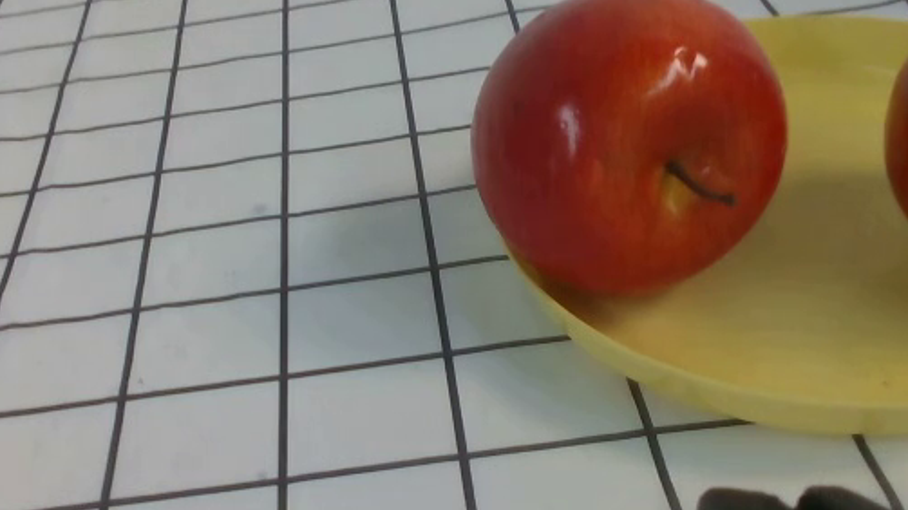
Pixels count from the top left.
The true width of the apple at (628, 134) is 7.9 centimetres.
